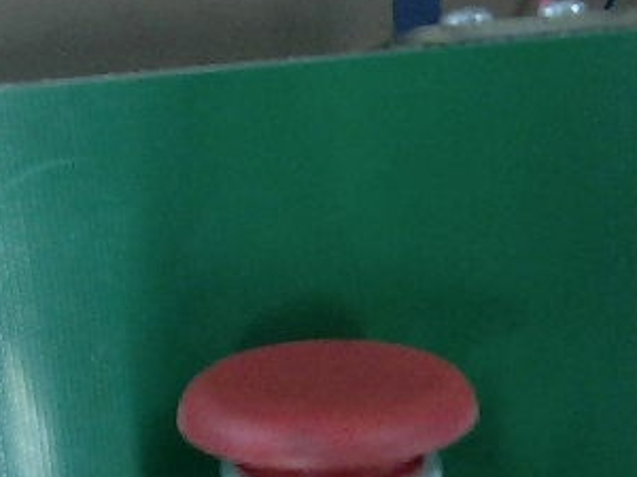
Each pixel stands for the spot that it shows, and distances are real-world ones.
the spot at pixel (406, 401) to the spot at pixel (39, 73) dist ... 12.1 centimeters
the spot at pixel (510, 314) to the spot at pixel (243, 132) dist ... 5.0 centimeters
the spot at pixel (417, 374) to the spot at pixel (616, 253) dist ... 4.0 centimeters
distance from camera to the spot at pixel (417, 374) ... 13.8 centimeters
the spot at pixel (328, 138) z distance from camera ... 14.8 centimeters
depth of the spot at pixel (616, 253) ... 15.5 centimeters
